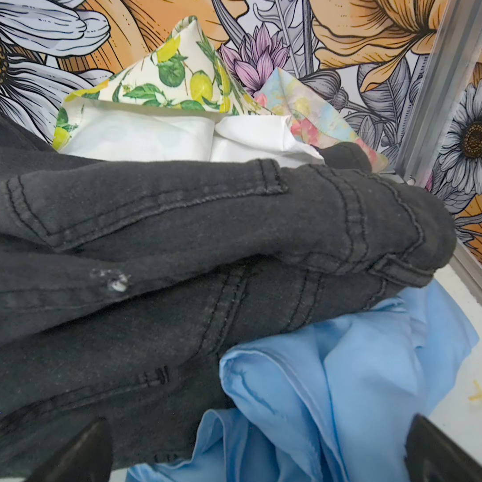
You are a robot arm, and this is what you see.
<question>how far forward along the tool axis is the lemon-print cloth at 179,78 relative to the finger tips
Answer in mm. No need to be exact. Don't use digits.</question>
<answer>one hundred ninety-seven millimetres</answer>
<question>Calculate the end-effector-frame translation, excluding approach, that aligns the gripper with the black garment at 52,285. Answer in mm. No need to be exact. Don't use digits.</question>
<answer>left by seventy-five millimetres, then up by thirty-one millimetres</answer>
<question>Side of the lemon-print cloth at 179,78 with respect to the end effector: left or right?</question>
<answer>left</answer>
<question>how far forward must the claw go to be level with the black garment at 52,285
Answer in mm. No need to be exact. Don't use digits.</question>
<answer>thirty-four millimetres</answer>
